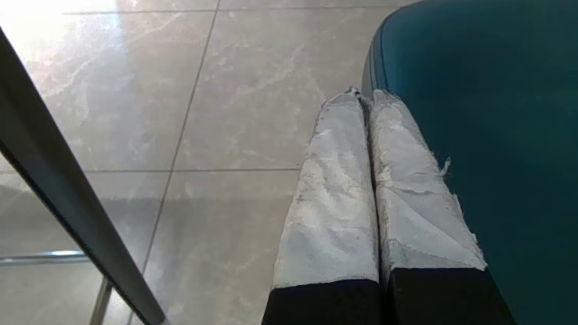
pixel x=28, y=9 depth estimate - 152.7 centimetres
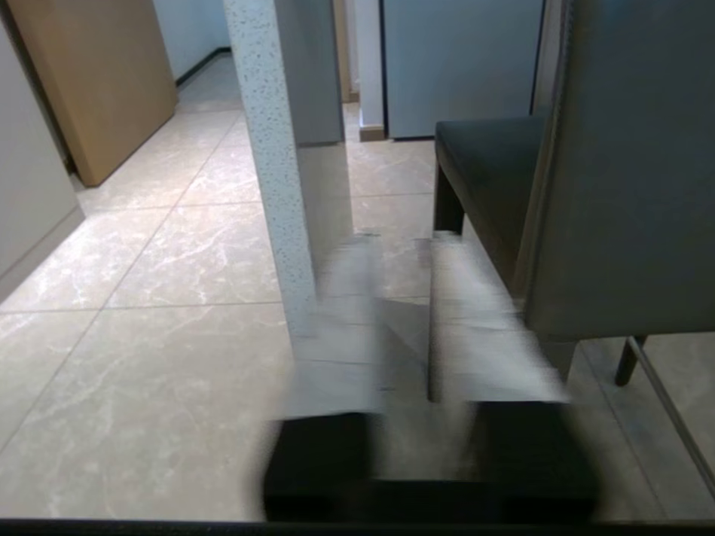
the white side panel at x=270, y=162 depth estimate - 44.9 centimetres
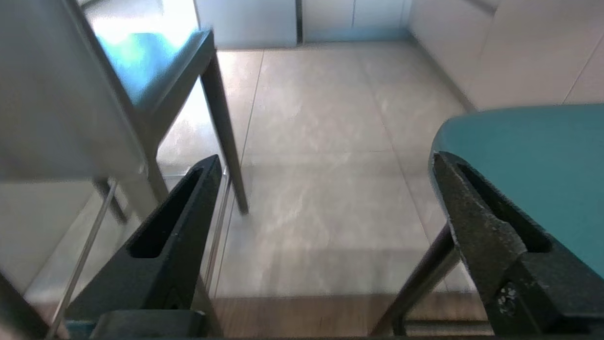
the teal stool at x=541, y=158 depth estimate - 25.0 centimetres
